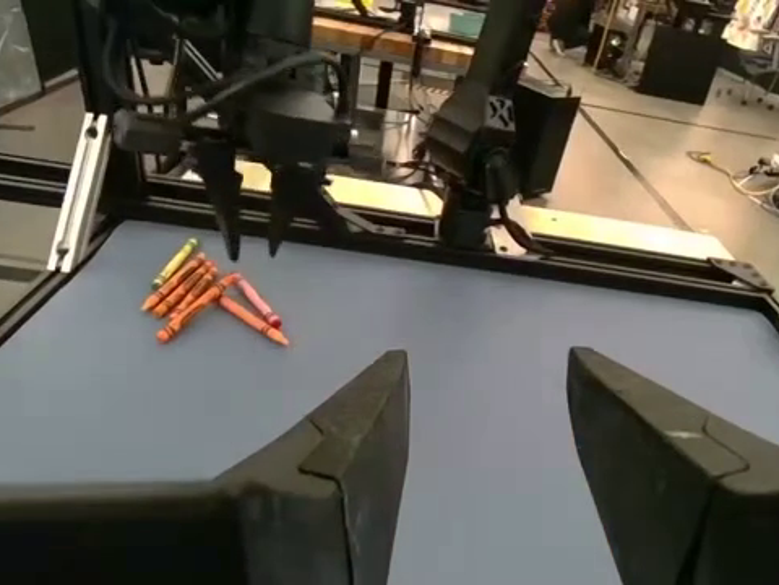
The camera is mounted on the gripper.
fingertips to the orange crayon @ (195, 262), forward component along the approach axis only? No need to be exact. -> 0.37 m from the fingertips.
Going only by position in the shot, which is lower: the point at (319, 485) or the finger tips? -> The point at (319, 485) is lower in the shot.
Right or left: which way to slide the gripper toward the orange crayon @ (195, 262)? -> Left, judging by the image.
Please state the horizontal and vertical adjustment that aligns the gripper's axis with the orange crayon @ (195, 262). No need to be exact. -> It's 0.23 m left and 0.09 m down.
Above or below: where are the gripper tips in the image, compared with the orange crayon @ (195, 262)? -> In the image, the gripper tips are below the orange crayon @ (195, 262).
